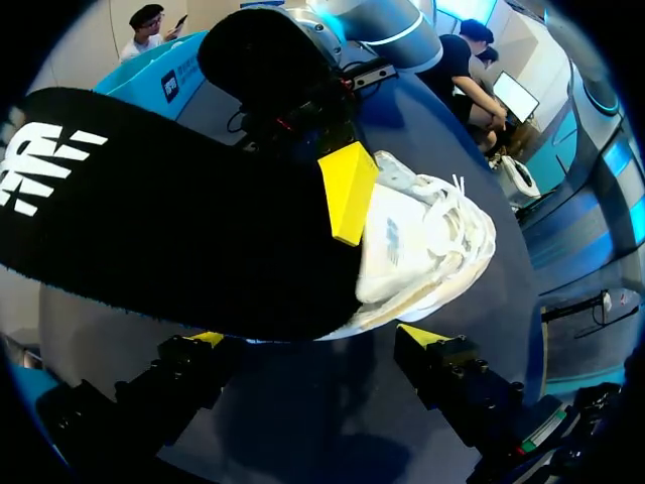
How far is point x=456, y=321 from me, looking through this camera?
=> 19.8 centimeters.
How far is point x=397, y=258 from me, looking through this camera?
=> 10.0 centimeters.
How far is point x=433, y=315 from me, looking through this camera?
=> 19.8 centimeters.
